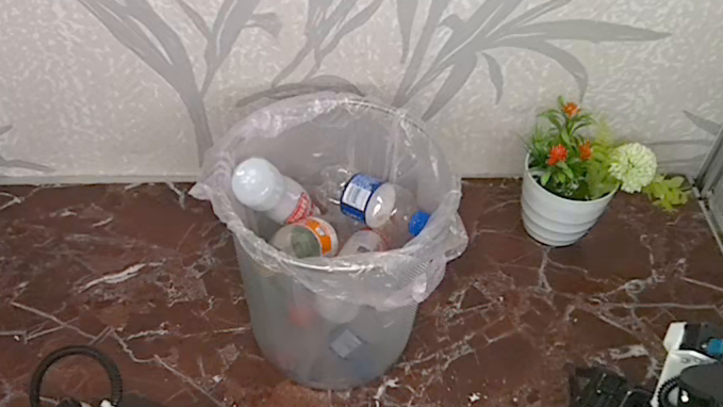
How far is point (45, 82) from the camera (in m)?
1.13
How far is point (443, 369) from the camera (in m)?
1.02
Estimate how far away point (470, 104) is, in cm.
117.0
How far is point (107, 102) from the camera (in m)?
1.16
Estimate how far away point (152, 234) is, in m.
1.17
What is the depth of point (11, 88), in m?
1.13
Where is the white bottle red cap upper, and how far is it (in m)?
(259, 182), 0.872 m
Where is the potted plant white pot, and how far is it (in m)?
(551, 220), 1.094 m
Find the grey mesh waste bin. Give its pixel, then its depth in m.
(327, 337), 0.918 m
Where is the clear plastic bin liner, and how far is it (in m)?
(300, 137), 0.936 m
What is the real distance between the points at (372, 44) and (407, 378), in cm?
46.0
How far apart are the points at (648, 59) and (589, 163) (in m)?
0.20
